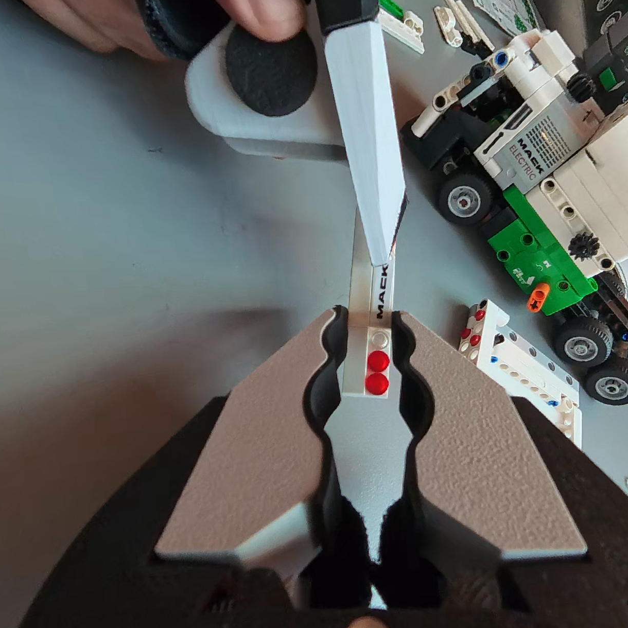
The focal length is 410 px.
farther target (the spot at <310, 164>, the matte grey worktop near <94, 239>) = the spot at <310, 164>
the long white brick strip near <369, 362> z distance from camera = 140mm
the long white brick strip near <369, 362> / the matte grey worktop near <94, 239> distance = 95mm
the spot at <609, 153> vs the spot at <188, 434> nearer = the spot at <188, 434>
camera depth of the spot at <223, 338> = 148mm
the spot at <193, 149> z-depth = 177mm
